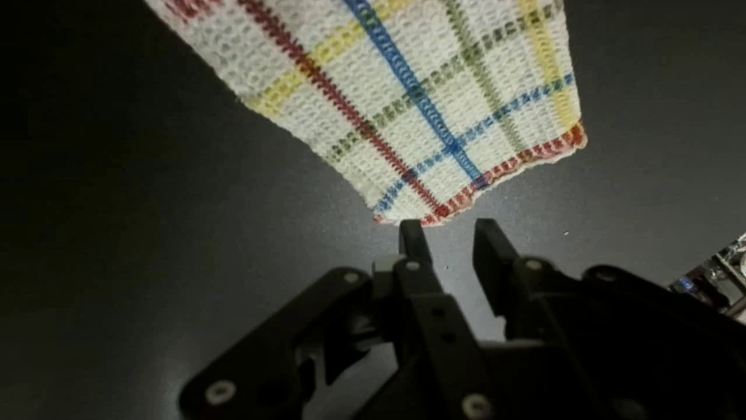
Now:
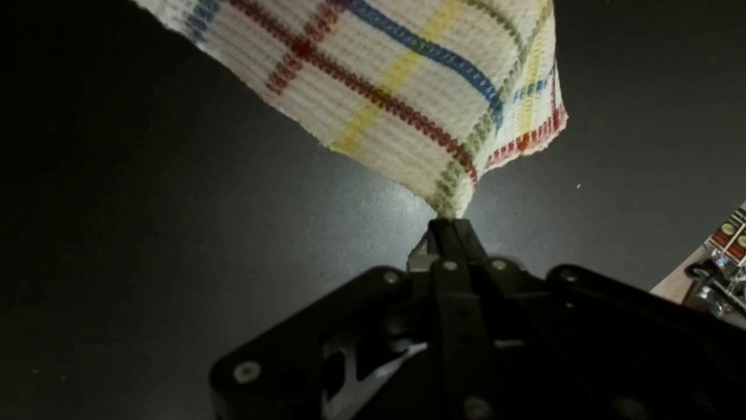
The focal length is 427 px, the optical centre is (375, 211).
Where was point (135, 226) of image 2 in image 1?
[86, 296]
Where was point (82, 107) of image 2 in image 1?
[6, 208]
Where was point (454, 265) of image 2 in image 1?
on the gripper
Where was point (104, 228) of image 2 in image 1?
[52, 300]
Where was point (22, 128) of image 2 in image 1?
out of view
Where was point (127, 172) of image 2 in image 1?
[69, 256]
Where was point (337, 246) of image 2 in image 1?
hidden
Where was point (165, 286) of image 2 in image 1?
[126, 337]
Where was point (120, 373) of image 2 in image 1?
[91, 399]
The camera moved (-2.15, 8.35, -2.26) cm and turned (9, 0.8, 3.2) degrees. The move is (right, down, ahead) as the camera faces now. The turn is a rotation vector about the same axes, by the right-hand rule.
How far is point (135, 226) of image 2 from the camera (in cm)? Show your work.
Same point in image 1: (86, 296)
Lens distortion: small
Corrected for the turn = (86, 296) rotated by (-9, -0.8, -3.2) degrees = (70, 387)
Shift in y = 387 - 226 = 161 px
Pixels from centre = 387 - 211 = 176 px
Depth = (focal length * move down - pixels from centre * move ahead) / shift = (427 * 8.35 - 176 * (-2.26)) / 161 = (3565.45 - (-397.76)) / 161 = 3963.21 / 161 = 24.6 cm
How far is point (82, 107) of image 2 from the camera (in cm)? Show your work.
Same point in image 1: (6, 208)
Lens distortion: small
Corrected for the turn = (6, 208) rotated by (-9, -0.8, -3.2) degrees = (-8, 297)
Shift in y = 297 - 107 = 190 px
Pixels from centre = 297 - 211 = 86 px
Depth = (focal length * move down - pixels from centre * move ahead) / shift = (427 * 8.35 - 86 * (-2.26)) / 190 = (3565.45 - (-194.36)) / 190 = 3759.81 / 190 = 19.8 cm
